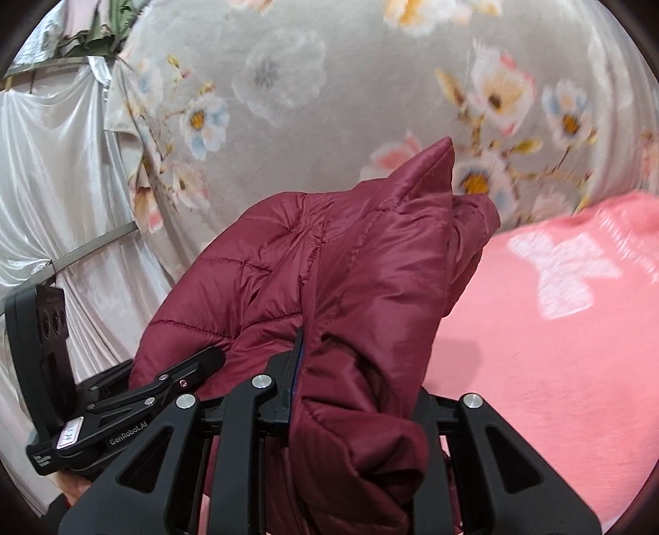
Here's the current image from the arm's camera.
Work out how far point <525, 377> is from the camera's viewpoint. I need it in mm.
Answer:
221 mm
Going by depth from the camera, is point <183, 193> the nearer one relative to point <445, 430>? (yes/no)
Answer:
no
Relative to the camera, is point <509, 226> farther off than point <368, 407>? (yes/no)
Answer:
yes
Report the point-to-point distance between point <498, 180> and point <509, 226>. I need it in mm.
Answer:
124 mm
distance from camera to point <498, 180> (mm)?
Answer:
425 mm
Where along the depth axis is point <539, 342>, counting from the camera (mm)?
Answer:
247 mm
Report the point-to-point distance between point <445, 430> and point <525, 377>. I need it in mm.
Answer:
271 mm
